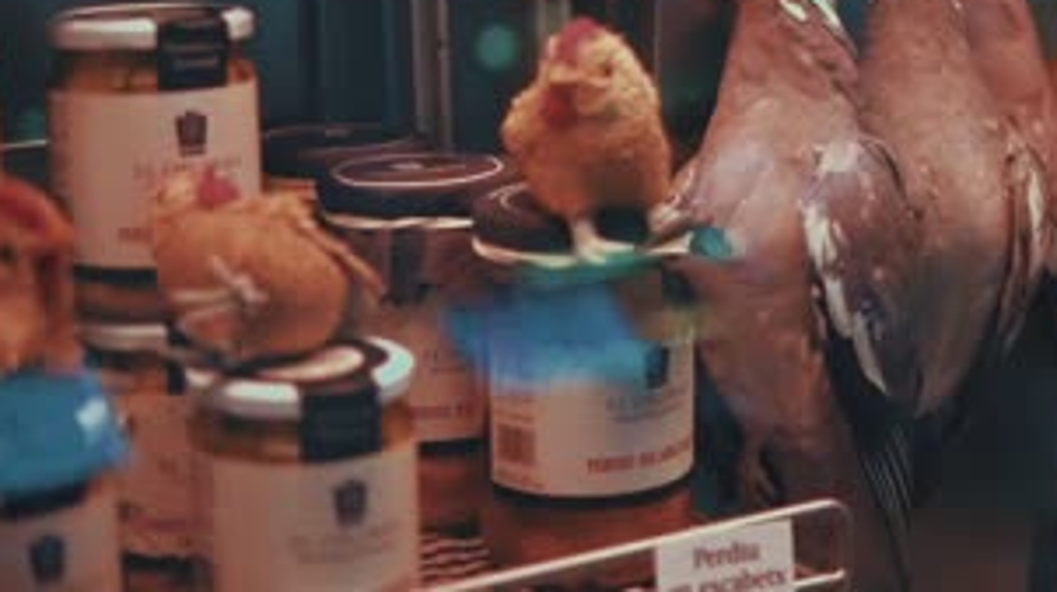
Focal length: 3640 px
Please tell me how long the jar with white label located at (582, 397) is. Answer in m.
~0.153 metres

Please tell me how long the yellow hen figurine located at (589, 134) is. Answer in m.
~0.089 metres

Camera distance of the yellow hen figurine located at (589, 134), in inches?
~53.2 inches

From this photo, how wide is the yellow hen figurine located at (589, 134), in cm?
~6.0 centimetres

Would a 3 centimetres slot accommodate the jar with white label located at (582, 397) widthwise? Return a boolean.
False

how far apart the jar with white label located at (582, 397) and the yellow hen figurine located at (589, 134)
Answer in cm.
~10.2 centimetres

